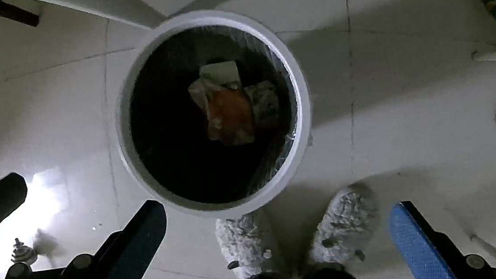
Side to side, the width of the foil blister pack is about 4.8 cm.
The actual length of the foil blister pack is close to 7.9 cm.
Measured point to point, the orange snack bag at (230, 109) and the foil blister pack at (264, 99) are 5.9 cm apart.
The camera sees the foil blister pack at a depth of 44.9 cm.
